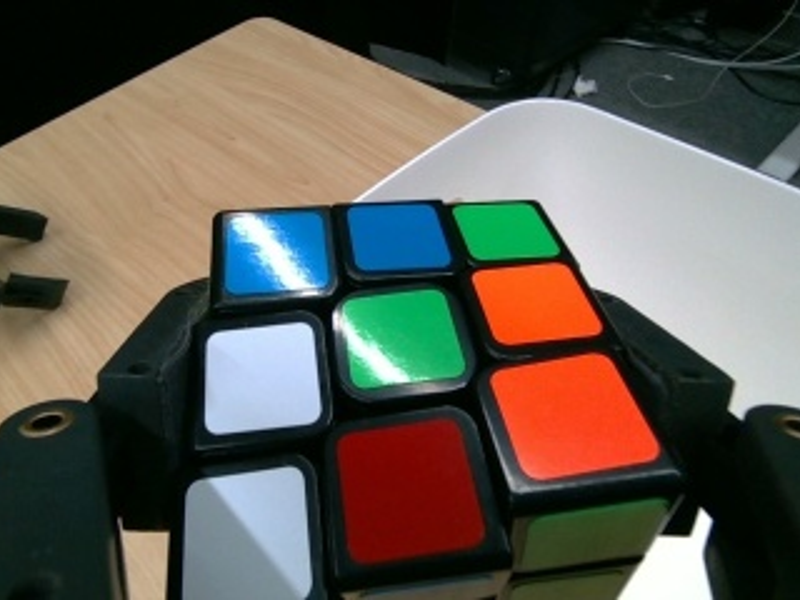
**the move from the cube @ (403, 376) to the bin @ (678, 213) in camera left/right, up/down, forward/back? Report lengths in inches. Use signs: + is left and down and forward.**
[-5.5, -1.9, 6.5]

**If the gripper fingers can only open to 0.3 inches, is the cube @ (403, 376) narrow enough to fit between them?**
No.

